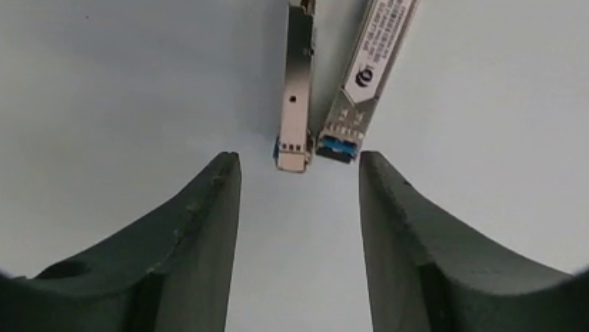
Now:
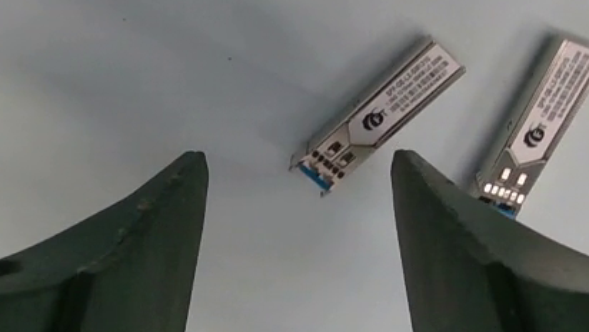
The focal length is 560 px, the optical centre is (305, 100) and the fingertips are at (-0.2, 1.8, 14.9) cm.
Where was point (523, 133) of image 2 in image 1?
[354, 74]
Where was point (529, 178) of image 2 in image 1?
[365, 116]
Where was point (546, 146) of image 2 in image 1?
[376, 86]
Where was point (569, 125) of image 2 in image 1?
[393, 65]
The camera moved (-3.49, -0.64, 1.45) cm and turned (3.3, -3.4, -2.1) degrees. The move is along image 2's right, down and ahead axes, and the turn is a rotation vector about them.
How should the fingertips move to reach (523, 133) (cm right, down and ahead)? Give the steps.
Match in image 1: (354, 74)
Lens distortion: small
Without the rotation = (354, 74) rotated by (-3.3, 3.4, 2.1) degrees = (388, 109)
Parallax in x = 388 - 523 = -135 px
Pixels from centre = 388 - 305 = 83 px
Depth = (focal length × move right - pixels from centre × move ahead) / parallax = (560 × (-3.49) - 83 × 1.45) / (-135) = (-1954.4 - 120.35) / (-135) = -2074.75 / (-135) = 15.4 cm
Right of the camera = (x - centre x) × depth / focal length = (523 - 305) × 15.4 / 560 = 6.0 cm
Down from the camera = (y - centre y) × depth / focal length = (133 - 100) × 15.4 / 560 = 0.9 cm
From the fingertips = (right, down, depth) - fingertips = (6.0, 0.9, 15.4) - (-0.2, 1.8, 14.9) = (6.2, -0.9, 0.5) cm
Between the fingers? no
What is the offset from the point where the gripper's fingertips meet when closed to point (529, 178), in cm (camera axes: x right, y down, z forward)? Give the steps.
Match in image 1: (365, 116)
Lens distortion: small
Without the rotation = (365, 116) rotated by (-3.3, 3.4, 2.1) degrees = (398, 151)
Parallax in x = 398 - 529 = -131 px
Pixels from centre = 398 - 305 = 93 px
Depth = (focal length × move right - pixels from centre × move ahead) / parallax = (560 × (-3.49) - 93 × 1.45) / (-131) = (-1954.4 - 134.85) / (-131) = -2089.25 / (-131) = 15.9 cm
Right of the camera = (x - centre x) × depth / focal length = (529 - 305) × 15.9 / 560 = 6.4 cm
Down from the camera = (y - centre y) × depth / focal length = (178 - 100) × 15.9 / 560 = 2.2 cm
From the fingertips = (right, down, depth) - fingertips = (6.4, 2.2, 15.9) - (-0.2, 1.8, 14.9) = (6.6, 0.4, 1.0) cm
Between the fingers? no
